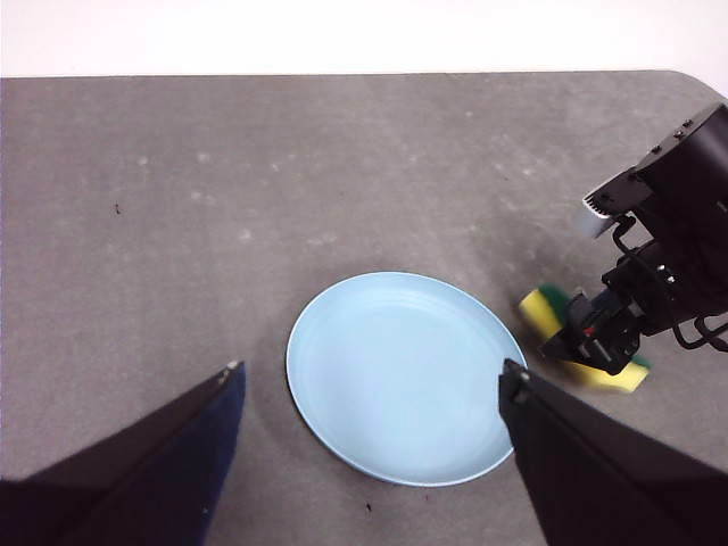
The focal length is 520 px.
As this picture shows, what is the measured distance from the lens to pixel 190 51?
70.6 centimetres

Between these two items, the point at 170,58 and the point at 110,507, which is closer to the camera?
the point at 110,507

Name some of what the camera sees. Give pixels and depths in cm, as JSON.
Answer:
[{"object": "plate", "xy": [398, 377], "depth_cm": 43.5}, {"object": "cloth", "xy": [545, 311], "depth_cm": 46.9}]

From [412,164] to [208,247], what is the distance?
28.7 centimetres

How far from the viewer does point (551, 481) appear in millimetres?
105

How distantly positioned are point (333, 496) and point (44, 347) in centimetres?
25.3

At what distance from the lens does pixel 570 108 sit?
847 millimetres

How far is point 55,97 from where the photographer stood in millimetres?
641

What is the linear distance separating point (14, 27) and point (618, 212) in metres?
0.700

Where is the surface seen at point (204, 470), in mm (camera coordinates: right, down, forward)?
(-34, 40, 106)

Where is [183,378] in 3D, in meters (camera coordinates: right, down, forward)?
(-0.149, 0.082, 0.408)

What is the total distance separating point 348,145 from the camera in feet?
2.206

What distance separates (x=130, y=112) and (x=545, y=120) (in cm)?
59.2

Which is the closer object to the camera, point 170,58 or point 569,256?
point 569,256

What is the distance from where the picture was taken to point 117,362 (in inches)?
16.04

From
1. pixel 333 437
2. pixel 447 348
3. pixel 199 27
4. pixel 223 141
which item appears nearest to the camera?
pixel 333 437

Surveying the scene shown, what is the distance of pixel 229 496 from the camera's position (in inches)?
13.88

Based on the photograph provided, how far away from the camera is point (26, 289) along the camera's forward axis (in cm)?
44.0
